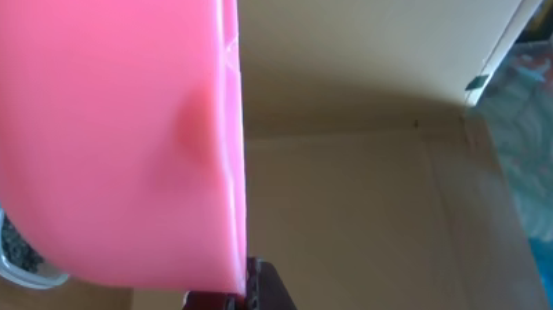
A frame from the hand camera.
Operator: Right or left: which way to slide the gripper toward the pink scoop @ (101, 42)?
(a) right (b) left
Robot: b
